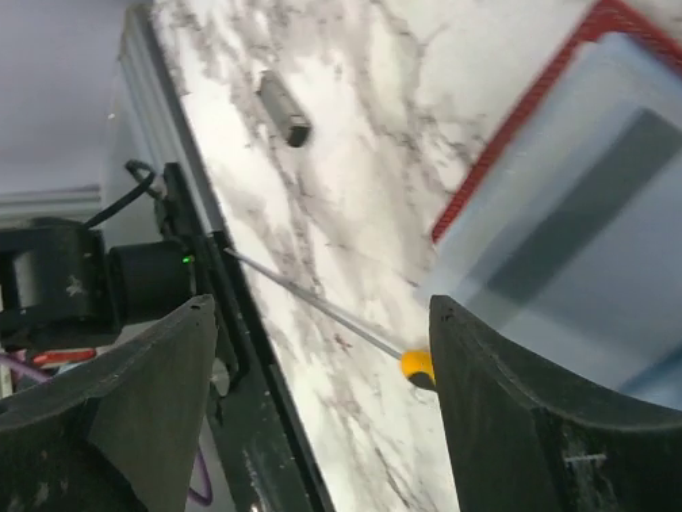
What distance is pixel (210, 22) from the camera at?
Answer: 375 millimetres
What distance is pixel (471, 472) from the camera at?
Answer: 101 millimetres
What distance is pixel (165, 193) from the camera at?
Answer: 471 millimetres
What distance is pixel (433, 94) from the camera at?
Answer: 206 millimetres
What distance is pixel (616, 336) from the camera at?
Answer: 147 millimetres
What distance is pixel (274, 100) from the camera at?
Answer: 298 millimetres
